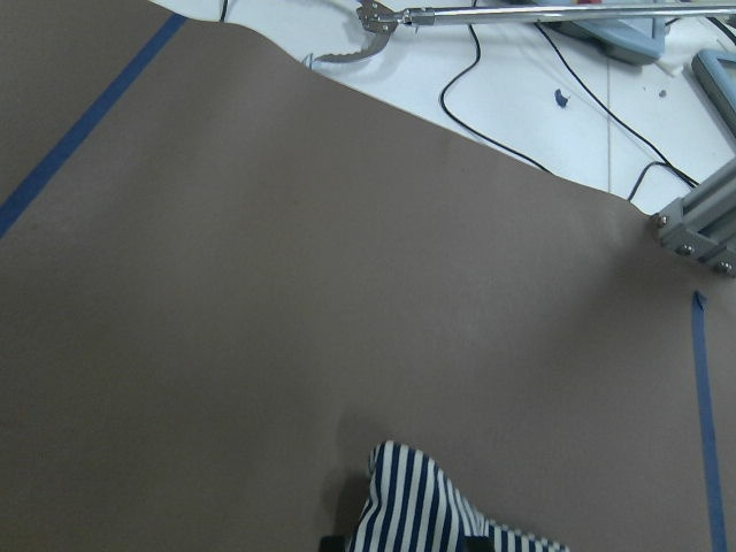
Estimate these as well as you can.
The spot at pixel (352, 405) and the spot at pixel (349, 68): how much farther off is the second one? Answer in cm.
Answer: 29.8 cm, approximately.
Which would the camera see as farther away: the spot at pixel (564, 155) or the spot at pixel (230, 296)?
Answer: The spot at pixel (564, 155), by depth.
In three-dimensional space, how far apart are the spot at pixel (608, 104) and the spot at pixel (230, 296)? Answer in cm.
Answer: approx 58.8 cm
Estimate the true distance between the spot at pixel (352, 405) and the spot at pixel (564, 155). Answer in cm.
Answer: It comes to 44.3 cm.
